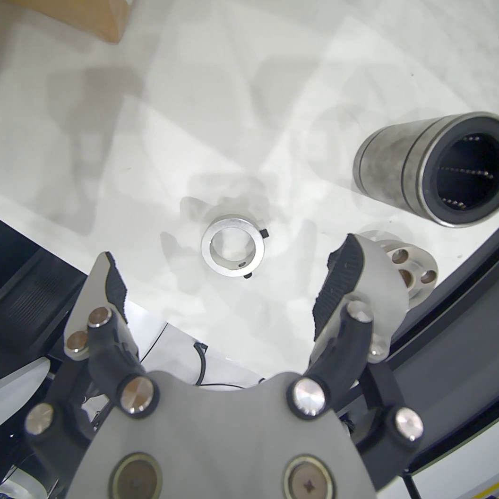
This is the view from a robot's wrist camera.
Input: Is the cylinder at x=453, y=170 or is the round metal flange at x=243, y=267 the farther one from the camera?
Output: round metal flange
